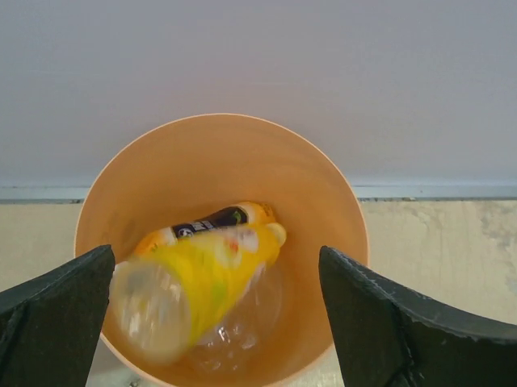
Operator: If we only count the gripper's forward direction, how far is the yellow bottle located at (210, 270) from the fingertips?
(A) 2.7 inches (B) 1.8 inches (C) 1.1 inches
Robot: A
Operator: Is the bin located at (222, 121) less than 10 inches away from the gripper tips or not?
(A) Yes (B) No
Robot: A
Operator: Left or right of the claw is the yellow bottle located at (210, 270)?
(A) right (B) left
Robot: B
